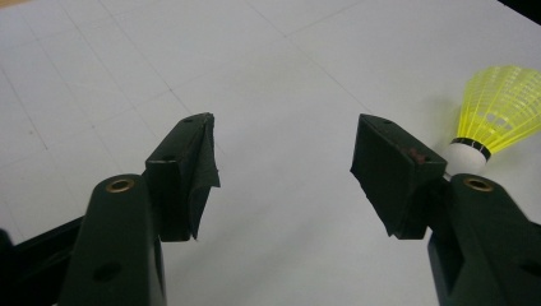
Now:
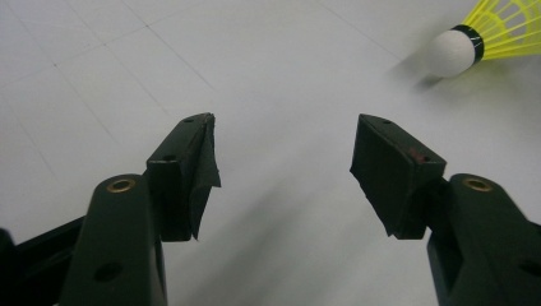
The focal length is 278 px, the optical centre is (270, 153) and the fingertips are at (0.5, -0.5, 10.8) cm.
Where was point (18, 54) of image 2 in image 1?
[63, 115]
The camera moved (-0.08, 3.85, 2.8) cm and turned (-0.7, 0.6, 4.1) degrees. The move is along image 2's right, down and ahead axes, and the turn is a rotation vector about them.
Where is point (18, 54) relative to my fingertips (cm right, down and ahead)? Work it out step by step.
Same point in image 1: (63, 115)
Lens distortion: small
Corrected for the turn = (63, 115) rotated by (0.7, -0.6, -4.1) degrees = (56, 126)
Parallax in y = 126 - 54 = 72 px
Pixels from centre = 126 - 153 = -27 px
Depth = (focal length · move down - pixels from centre · move ahead) / parallax = (278 · 3.85 - (-27) · 2.8) / 72 = (1070.3 - (-75.6)) / 72 = 1145.9 / 72 = 15.9 cm
Right of the camera ≈ -14.6 cm
Down from the camera ≈ -5.8 cm
From the fingertips = (right, down, depth) - fingertips = (-14.6, -5.8, 15.9) - (0.5, -0.5, 10.8) = (-15.1, -5.3, 5.1) cm
Between the fingers? no
